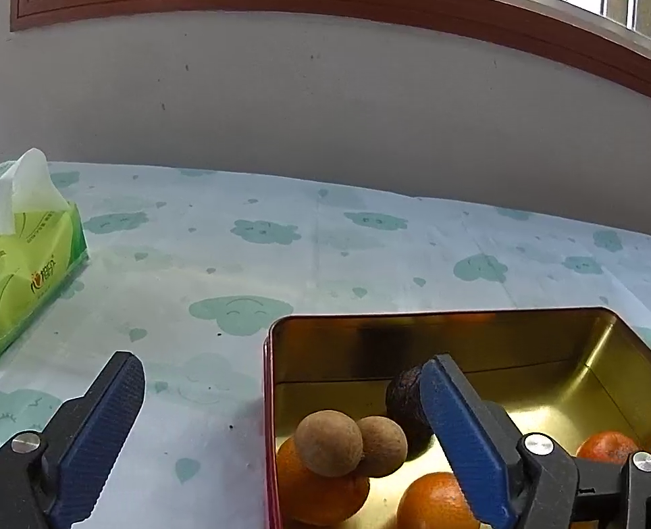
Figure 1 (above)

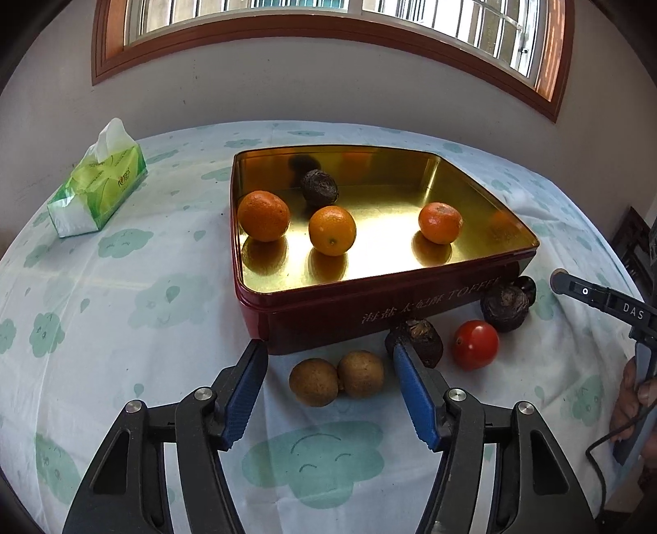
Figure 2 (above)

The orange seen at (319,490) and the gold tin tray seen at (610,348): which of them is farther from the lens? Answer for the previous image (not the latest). The gold tin tray
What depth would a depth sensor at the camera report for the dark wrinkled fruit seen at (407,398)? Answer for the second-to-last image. Approx. 194 millimeters
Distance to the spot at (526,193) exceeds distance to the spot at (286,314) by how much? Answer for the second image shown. Approx. 278 millimeters
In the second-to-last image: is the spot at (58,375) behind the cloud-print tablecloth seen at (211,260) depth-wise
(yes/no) No
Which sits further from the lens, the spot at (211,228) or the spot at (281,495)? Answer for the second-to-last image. The spot at (211,228)
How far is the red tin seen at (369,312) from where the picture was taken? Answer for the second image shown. Approx. 130 millimeters
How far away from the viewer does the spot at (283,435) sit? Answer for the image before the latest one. Approx. 196 millimeters
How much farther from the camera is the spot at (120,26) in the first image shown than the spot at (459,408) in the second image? 458 millimeters
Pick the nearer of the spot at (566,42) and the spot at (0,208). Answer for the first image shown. The spot at (0,208)
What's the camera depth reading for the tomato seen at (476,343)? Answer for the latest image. Approx. 125 millimeters
